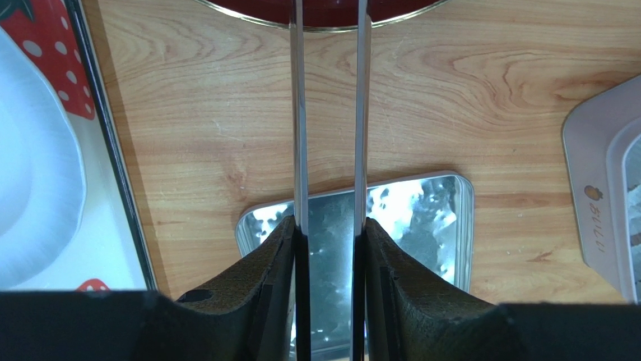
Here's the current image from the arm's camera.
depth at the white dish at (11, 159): 231 mm
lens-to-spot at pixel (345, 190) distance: 276 mm
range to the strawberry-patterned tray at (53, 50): 215 mm
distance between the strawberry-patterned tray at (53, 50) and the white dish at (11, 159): 74 mm
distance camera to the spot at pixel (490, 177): 285 mm
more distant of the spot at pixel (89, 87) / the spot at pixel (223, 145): the spot at pixel (223, 145)
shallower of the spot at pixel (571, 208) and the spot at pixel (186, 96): the spot at pixel (186, 96)
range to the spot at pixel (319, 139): 259 mm
